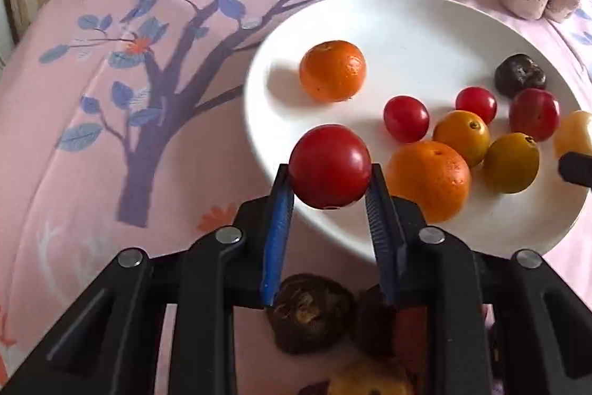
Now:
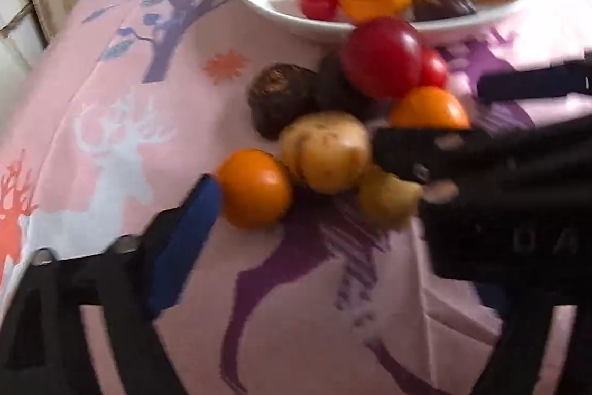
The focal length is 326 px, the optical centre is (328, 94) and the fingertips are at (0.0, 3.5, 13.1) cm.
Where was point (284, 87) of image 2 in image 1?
[316, 316]
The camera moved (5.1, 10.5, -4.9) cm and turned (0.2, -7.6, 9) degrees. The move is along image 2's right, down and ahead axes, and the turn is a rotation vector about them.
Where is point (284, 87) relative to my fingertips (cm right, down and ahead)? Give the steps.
In image 1: (316, 316)
Lens distortion: too large to triangulate
Estimated depth ≈ 17.1 cm
Right of the camera = (x − centre x) × depth ÷ focal length = (284 − 328) × 17.1 ÷ 326 = -2.3 cm
Down from the camera = (y − centre y) × depth ÷ focal length = (87 − 94) × 17.1 ÷ 326 = -0.4 cm
Offset = (right, down, depth) − fingertips = (-2.3, -0.4, 17.1) − (0.0, 3.5, 13.1) = (-2.3, -3.9, 4.0) cm
Between the fingers? no
